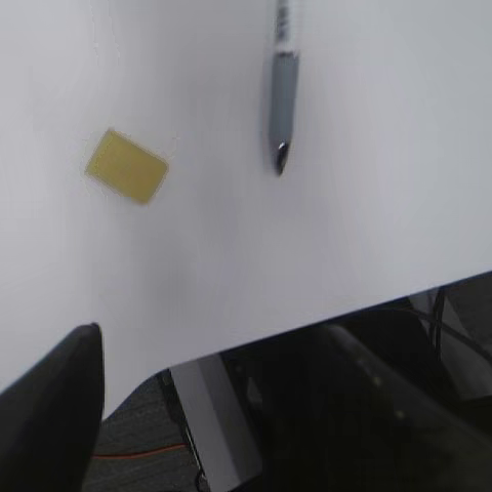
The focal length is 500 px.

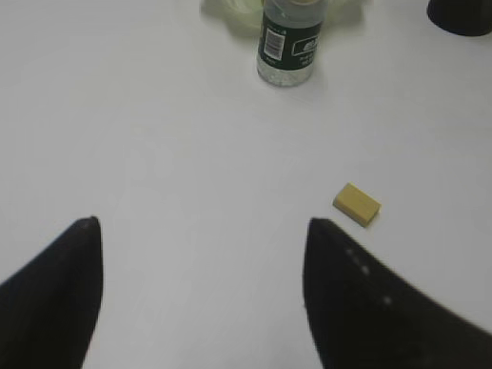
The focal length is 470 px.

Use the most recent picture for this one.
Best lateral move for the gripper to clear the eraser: left.
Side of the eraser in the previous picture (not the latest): left.
